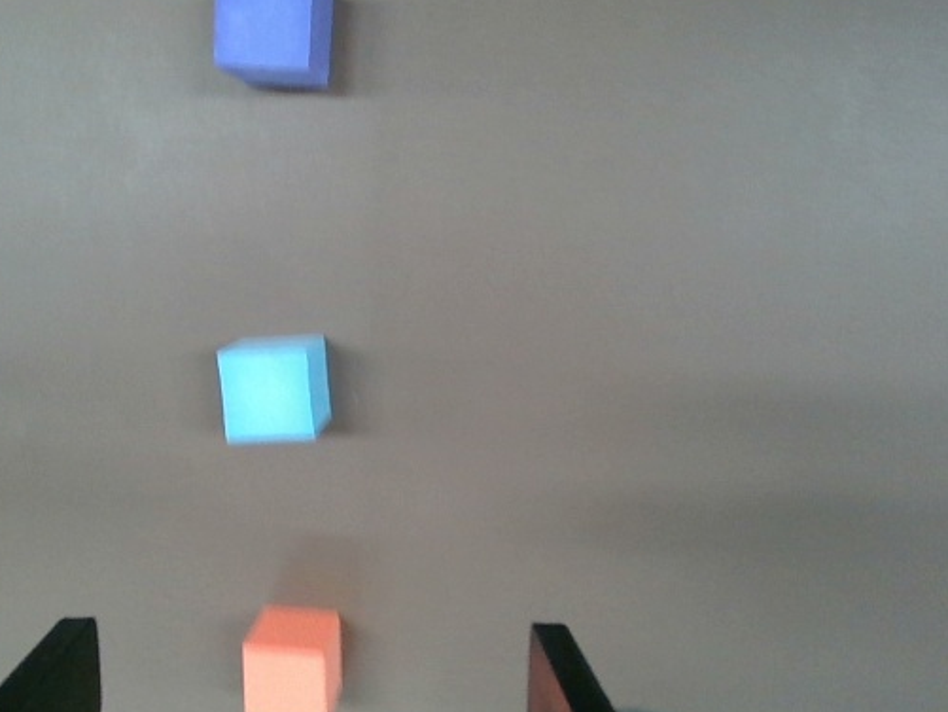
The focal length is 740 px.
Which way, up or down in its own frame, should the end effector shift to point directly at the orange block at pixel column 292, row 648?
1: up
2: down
2

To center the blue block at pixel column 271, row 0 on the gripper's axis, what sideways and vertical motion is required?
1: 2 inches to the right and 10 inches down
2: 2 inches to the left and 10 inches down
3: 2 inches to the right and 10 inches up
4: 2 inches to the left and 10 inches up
4

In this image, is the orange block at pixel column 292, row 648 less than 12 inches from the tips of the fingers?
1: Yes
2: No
2

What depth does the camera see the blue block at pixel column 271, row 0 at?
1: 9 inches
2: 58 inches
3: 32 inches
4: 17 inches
4

